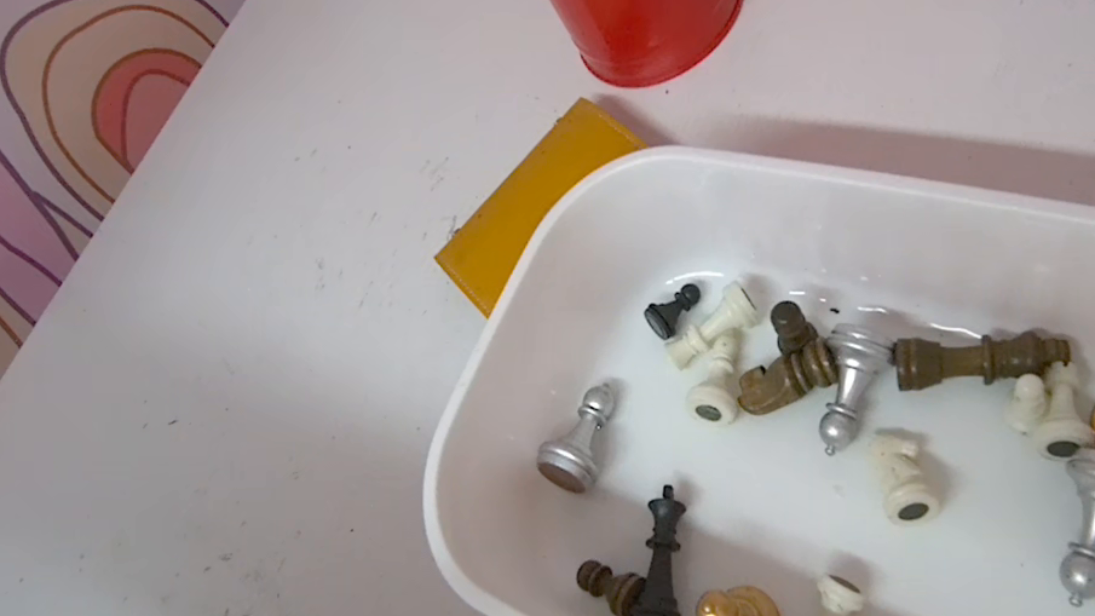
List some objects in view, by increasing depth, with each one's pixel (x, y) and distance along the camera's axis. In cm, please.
- white chess piece: [1062, 432], 25.7 cm
- white chess piece: [908, 496], 26.8 cm
- brown chess piece: [920, 363], 28.4 cm
- brown chess piece: [781, 383], 30.5 cm
- white chess piece: [714, 399], 31.2 cm
- silver chess piece: [570, 461], 31.9 cm
- white chess piece: [736, 311], 33.1 cm
- yellow box: [483, 253], 38.8 cm

